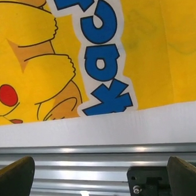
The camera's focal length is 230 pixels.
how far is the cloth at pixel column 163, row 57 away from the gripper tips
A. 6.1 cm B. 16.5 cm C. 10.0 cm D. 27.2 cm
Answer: B. 16.5 cm
